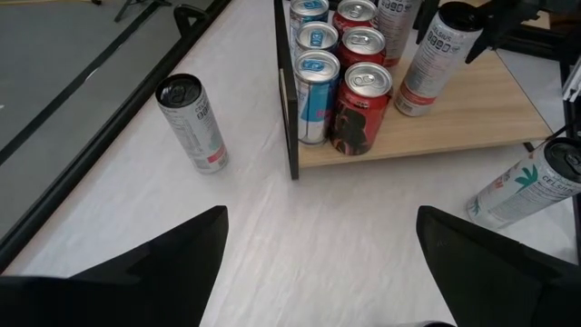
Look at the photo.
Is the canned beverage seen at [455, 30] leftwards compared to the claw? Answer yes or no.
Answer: No
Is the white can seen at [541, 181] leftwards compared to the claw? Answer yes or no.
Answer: No
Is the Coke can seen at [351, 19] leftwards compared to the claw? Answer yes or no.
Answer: No
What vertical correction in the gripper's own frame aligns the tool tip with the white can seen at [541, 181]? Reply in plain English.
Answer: It's 62 millimeters down in the gripper's frame.
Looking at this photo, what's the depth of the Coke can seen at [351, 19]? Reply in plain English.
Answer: 388 millimeters, roughly.
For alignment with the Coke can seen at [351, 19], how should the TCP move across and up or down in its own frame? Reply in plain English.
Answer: It's 67 millimeters right and 106 millimeters up in the gripper's frame.
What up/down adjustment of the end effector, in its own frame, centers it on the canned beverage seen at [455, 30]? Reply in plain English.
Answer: It's 87 millimeters up.
